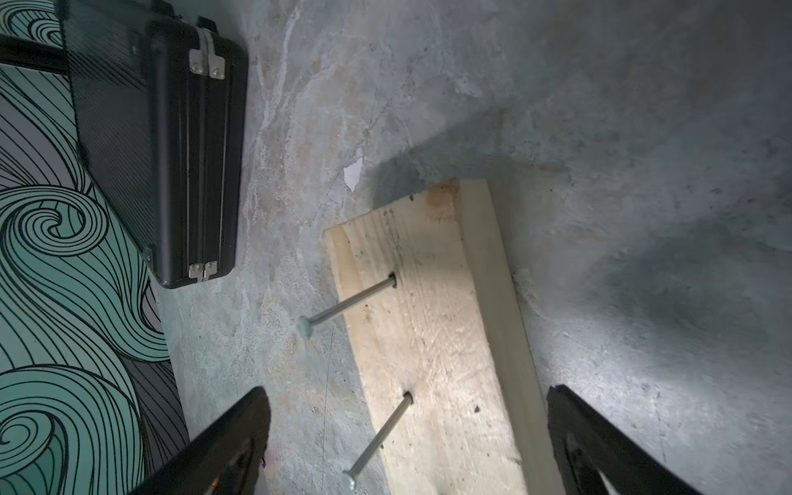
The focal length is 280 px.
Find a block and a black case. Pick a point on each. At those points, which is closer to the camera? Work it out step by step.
Block: at (441, 342), depth ≈ 11.3 cm
Black case: at (163, 142), depth ≈ 21.0 cm
Depths: 11.3 < 21.0
Closer to the camera: block
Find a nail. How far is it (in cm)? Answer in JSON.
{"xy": [379, 437], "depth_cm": 11.9}
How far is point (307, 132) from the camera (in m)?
0.199
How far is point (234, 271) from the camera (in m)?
0.300
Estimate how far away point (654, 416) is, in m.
0.109
